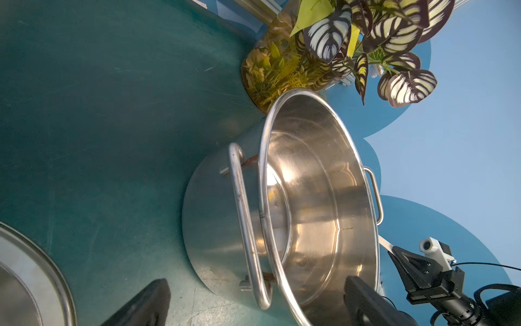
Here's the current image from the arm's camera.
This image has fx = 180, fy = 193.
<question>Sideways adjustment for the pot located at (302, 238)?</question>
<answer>8.4 centimetres to the right</answer>
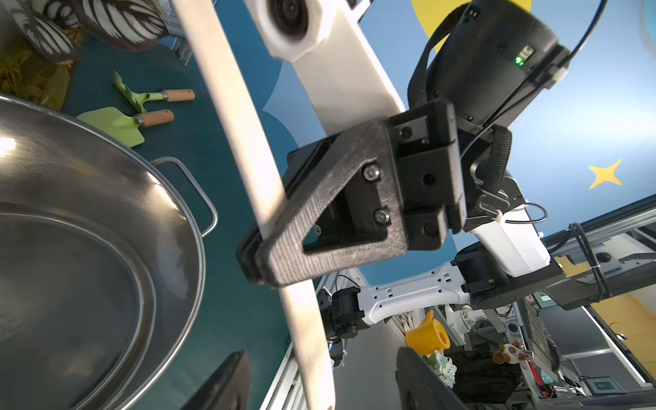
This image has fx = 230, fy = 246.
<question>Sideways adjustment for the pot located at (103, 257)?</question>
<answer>30.2 centimetres to the left</answer>
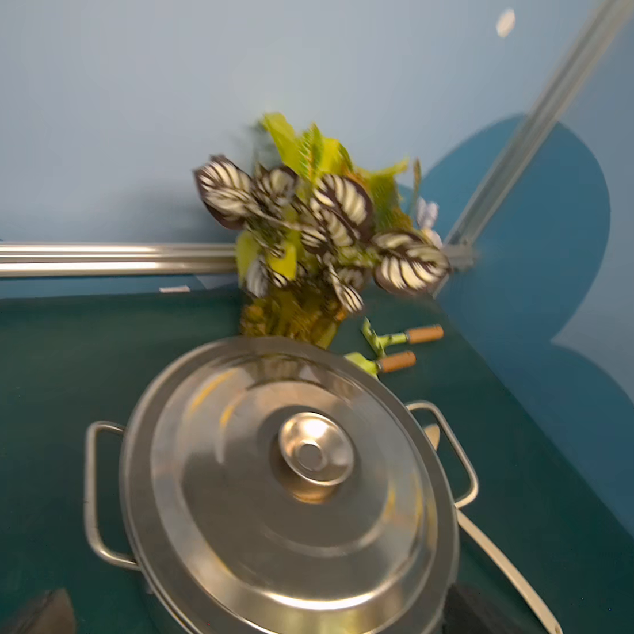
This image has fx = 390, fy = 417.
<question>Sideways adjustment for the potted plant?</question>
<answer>6.5 centimetres to the right</answer>
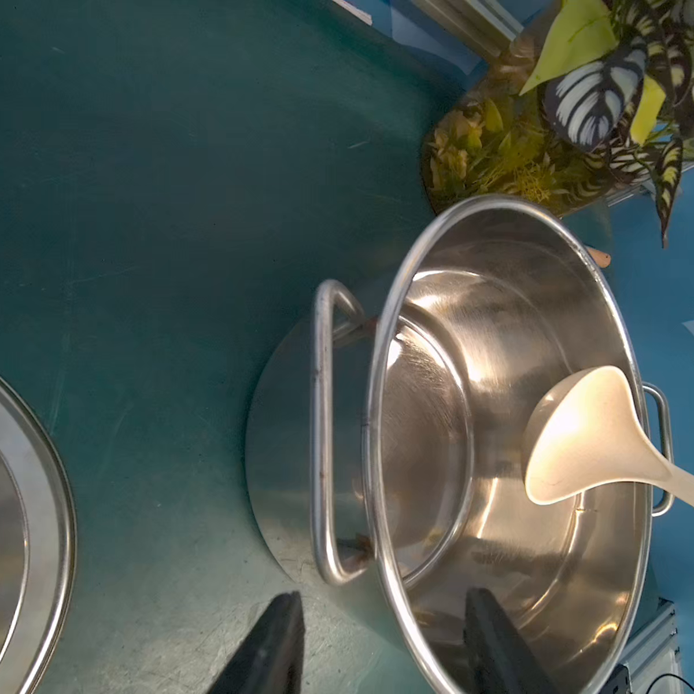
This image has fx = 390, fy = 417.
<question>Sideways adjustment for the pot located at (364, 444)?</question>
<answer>0.9 centimetres to the left</answer>
